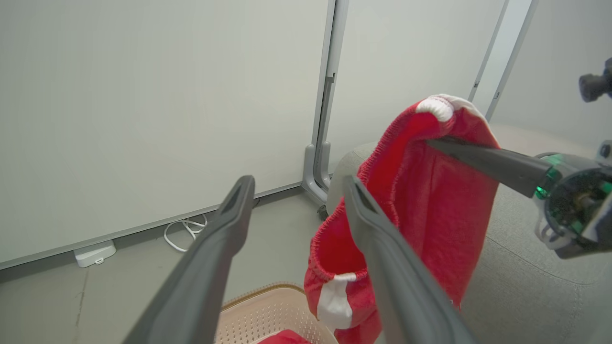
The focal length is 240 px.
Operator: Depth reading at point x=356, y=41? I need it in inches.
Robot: 31.5 inches
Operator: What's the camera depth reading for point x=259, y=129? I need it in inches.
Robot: 30.0 inches
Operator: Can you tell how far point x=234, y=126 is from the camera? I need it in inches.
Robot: 27.8 inches
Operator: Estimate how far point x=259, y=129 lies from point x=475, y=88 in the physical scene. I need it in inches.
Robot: 51.6 inches
